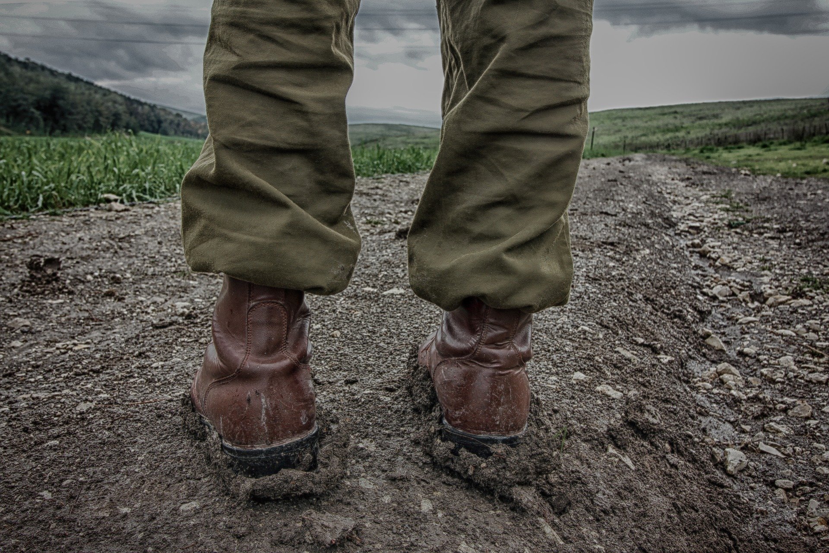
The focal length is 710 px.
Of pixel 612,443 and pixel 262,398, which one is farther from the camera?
pixel 612,443
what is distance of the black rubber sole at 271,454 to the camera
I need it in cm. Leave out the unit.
57.6
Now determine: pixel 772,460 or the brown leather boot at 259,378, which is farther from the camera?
pixel 772,460
